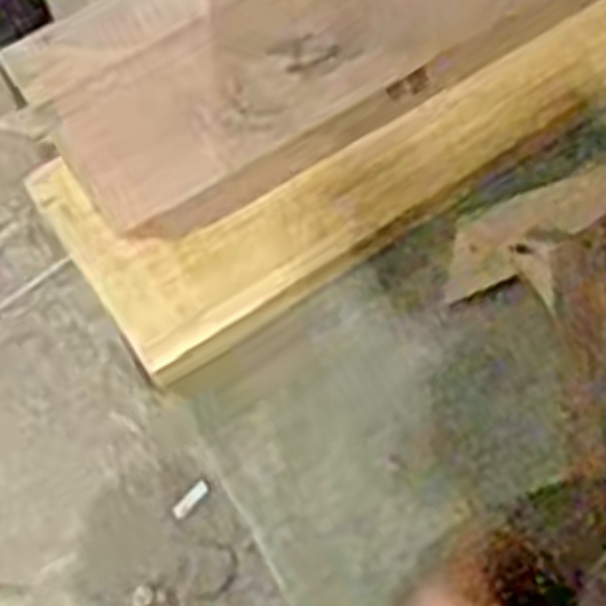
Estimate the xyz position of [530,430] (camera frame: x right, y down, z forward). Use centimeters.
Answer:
(8.6, 4.8, 51.6)

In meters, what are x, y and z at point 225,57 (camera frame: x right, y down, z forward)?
(-0.031, -0.099, 0.557)

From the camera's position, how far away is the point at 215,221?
552 mm

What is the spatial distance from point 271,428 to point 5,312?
1.819 ft

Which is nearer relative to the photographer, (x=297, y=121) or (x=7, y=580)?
(x=297, y=121)

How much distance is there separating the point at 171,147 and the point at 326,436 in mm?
130

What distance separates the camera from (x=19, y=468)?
992 millimetres

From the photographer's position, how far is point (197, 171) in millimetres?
552

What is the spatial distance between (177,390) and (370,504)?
0.287 ft

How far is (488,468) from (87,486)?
0.51 meters

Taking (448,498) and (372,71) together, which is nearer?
(448,498)

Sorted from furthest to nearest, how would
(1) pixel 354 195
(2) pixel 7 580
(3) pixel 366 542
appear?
(2) pixel 7 580 → (1) pixel 354 195 → (3) pixel 366 542

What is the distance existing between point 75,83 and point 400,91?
0.13 m

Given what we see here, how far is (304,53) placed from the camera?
0.56m

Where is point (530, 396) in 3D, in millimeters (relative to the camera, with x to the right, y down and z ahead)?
(87, 36, 524)

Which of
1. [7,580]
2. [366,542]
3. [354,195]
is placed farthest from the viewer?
[7,580]

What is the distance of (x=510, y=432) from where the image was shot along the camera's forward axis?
20.40 inches

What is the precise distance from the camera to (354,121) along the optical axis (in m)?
0.56

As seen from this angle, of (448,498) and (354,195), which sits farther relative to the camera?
(354,195)

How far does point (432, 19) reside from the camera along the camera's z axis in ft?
1.88

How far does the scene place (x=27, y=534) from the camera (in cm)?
96.8

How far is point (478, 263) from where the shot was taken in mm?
555
